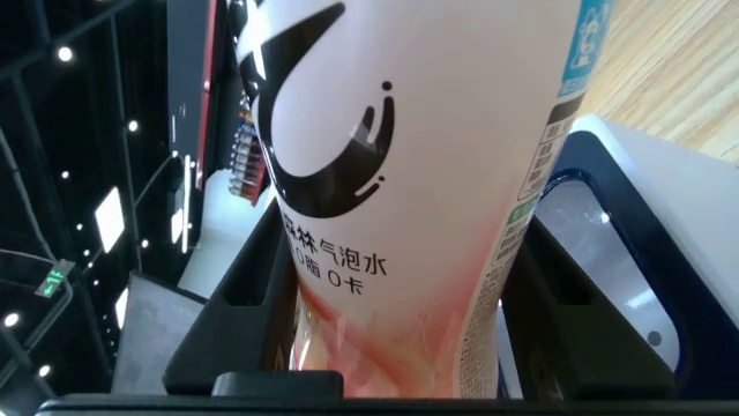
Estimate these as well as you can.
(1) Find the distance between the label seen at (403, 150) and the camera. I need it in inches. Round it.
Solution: about 2 inches
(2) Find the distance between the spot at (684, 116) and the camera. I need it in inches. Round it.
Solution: about 7 inches
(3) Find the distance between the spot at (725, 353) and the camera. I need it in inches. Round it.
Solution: about 3 inches
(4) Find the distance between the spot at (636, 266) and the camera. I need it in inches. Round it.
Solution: about 4 inches
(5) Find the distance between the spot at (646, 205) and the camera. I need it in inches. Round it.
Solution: about 4 inches
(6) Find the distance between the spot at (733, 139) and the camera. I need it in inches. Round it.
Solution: about 6 inches
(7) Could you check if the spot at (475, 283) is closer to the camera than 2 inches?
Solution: no
